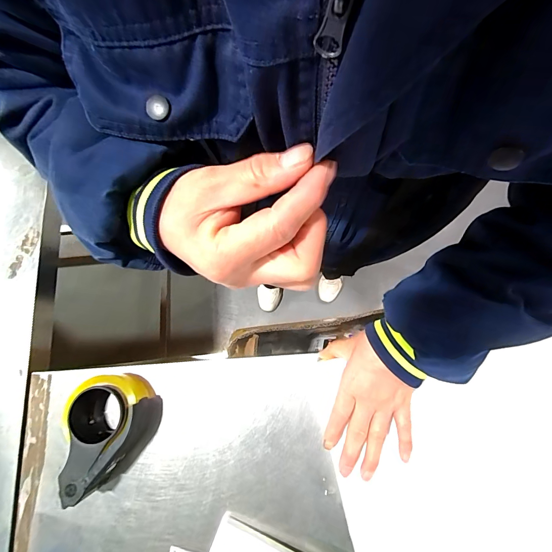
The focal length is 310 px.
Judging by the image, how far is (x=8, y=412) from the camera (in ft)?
1.62

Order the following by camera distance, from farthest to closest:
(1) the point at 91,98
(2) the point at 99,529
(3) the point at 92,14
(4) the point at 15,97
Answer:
(2) the point at 99,529
(4) the point at 15,97
(1) the point at 91,98
(3) the point at 92,14

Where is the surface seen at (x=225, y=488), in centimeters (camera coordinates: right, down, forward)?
(-7.6, 31.9, 46.1)

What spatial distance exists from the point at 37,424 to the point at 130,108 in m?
0.55

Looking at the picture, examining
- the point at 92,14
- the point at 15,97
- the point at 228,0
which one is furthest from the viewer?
the point at 15,97

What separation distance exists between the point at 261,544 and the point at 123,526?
0.21 metres

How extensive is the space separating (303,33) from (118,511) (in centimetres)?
60.8

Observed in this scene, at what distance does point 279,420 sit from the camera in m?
0.48

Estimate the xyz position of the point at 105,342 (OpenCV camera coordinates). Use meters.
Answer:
(-0.660, 0.258, 1.187)

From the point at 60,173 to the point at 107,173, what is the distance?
0.132 ft

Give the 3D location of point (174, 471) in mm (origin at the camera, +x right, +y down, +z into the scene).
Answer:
(-154, 297, 466)

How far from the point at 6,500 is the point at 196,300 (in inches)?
31.49

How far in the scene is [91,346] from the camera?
3.814ft

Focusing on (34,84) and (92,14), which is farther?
(34,84)

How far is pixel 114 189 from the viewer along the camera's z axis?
17.6 cm

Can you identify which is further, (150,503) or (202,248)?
(150,503)

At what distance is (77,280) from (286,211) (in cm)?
133.7

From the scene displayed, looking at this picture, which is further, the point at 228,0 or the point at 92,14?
the point at 92,14

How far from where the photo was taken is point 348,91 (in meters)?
0.11

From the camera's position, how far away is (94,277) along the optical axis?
4.185 feet

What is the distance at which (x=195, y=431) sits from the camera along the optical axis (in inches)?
18.78

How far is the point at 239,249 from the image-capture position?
0.520 feet

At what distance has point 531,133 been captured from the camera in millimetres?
135
